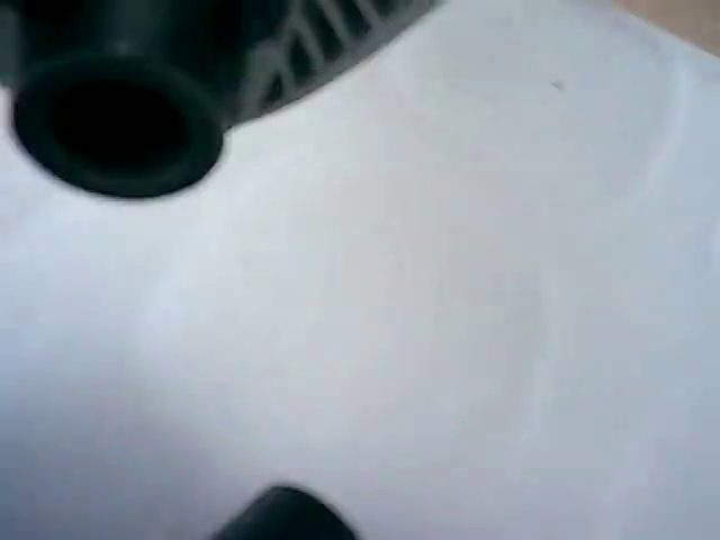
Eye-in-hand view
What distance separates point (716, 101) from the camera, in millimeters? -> 144 mm
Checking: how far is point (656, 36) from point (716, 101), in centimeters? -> 3 cm
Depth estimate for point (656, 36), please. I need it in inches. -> 5 in
